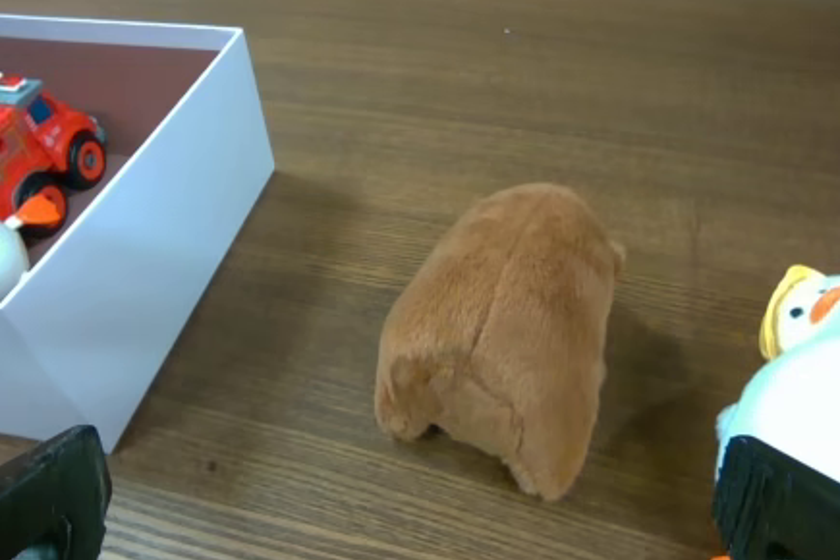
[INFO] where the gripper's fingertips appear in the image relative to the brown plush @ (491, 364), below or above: below
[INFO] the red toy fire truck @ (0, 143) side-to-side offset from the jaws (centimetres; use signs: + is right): -21.2
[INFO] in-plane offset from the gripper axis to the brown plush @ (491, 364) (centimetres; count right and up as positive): +2.1, -4.8
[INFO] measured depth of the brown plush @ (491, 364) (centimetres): 19.6
